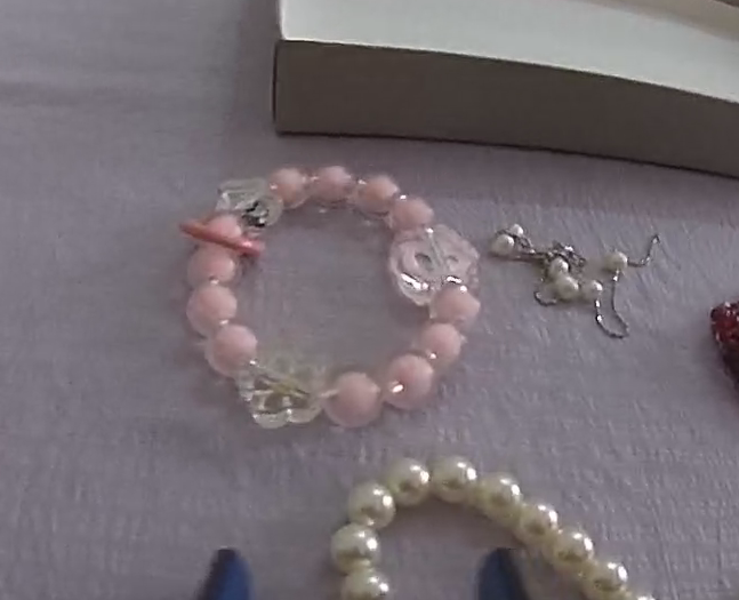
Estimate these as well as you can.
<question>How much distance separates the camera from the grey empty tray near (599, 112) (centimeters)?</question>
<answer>23.5 cm</answer>
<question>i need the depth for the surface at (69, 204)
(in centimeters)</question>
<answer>20.0 cm</answer>
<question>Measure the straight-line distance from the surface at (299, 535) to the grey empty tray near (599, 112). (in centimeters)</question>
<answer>18.0 cm</answer>
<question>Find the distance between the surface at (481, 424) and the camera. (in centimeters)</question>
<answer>15.6 cm</answer>
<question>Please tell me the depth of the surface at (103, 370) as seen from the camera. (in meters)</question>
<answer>0.156 m</answer>
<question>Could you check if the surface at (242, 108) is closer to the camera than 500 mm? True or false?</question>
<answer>True</answer>
